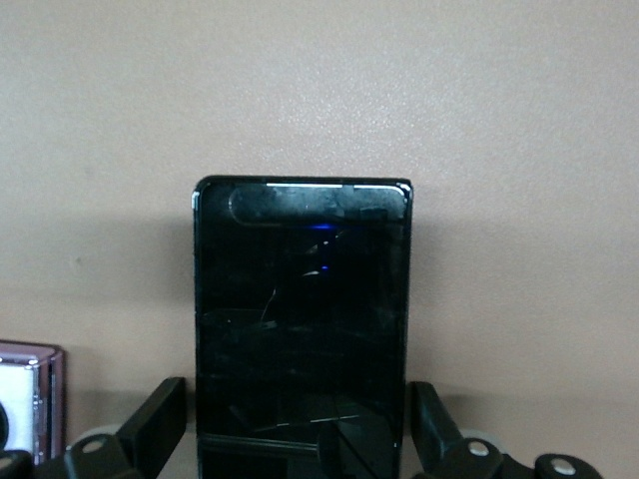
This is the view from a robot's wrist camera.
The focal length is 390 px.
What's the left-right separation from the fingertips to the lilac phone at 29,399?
left by 88 mm
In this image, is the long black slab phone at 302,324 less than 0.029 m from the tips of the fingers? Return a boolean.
false
